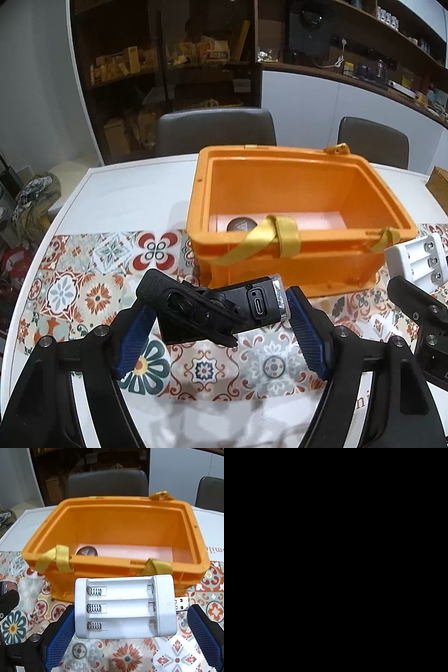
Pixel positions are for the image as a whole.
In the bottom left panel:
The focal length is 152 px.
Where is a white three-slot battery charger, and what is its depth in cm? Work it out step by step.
Position in the image: (126, 608)
Edge pixels: (123, 577), (127, 638)
Size in pixels = sqrt((127 - 123)^2 + (638 - 577)^2) = 61 px
Physical size ≈ 4.6 cm
Distance = focal length * physical size / size in pixels = 152 * 4.6 / 61 = 11.5 cm
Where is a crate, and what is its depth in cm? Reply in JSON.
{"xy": [190, 570], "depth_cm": 18.0}
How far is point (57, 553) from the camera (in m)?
0.189
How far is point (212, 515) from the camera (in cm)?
54.0
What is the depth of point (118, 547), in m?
0.392
